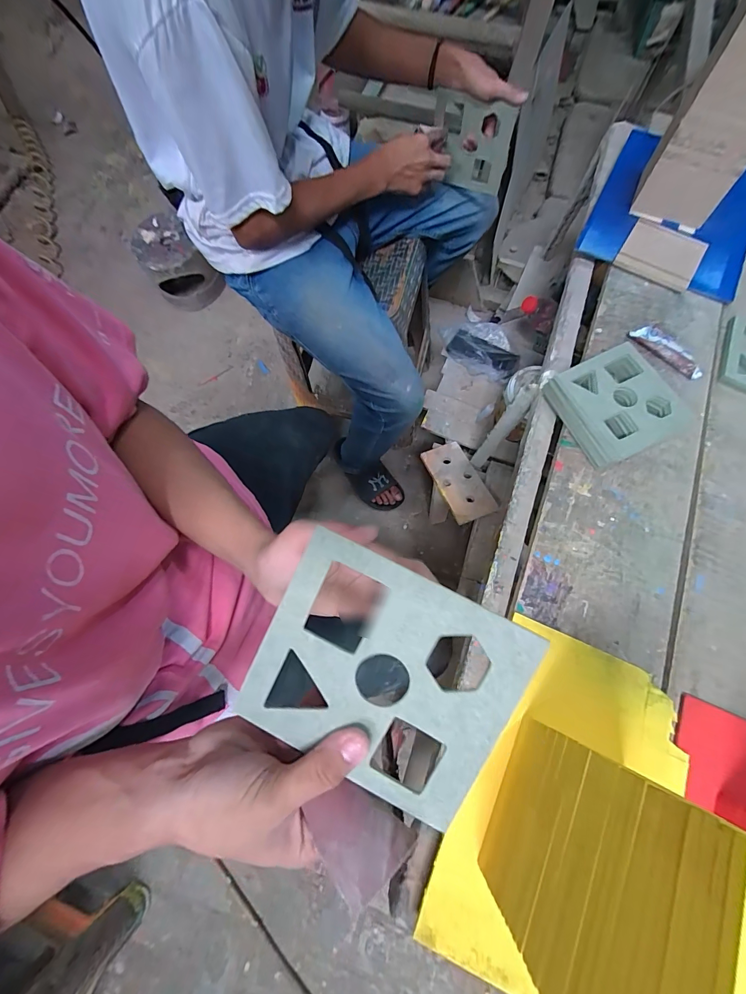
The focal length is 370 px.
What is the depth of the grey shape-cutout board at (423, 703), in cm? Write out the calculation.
Opposite edges: (273, 617), (499, 737)
True size ≈ 13.9 cm
Size in pixels = √((499 - 273)² + (737 - 617)²) = 256 px
Depth = focal length · true size / size in pixels = 370 · 13.9 / 256 = 20.1 cm
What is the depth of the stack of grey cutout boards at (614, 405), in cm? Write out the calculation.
Opposite edges: (584, 360), (646, 449)
True size ≈ 14.5 cm
Size in pixels = √((646 - 584)² + (449 - 360)²) = 108 px
Depth = focal length · true size / size in pixels = 370 · 14.5 / 108 = 49.7 cm
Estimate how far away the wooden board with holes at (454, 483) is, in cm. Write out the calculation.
Opposite edges: (435, 444), (479, 518)
True size ≈ 18.7 cm
Size in pixels = √((479 - 435)² + (518 - 444)²) = 86 px
Depth = focal length · true size / size in pixels = 370 · 18.7 / 86 = 80.5 cm
